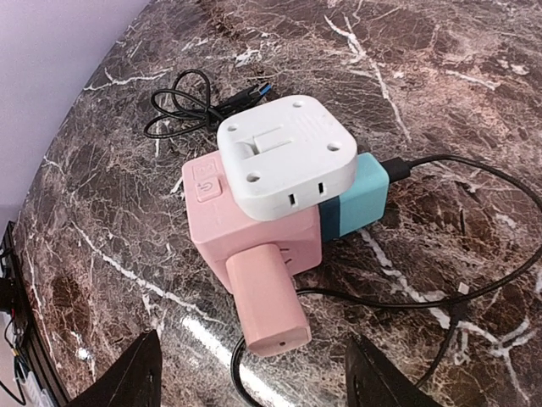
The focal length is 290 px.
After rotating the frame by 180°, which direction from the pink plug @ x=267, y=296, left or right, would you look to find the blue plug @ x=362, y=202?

Left.

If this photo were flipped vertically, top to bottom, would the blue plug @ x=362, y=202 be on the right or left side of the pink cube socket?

Right.

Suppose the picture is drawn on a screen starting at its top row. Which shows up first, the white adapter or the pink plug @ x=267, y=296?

The white adapter.

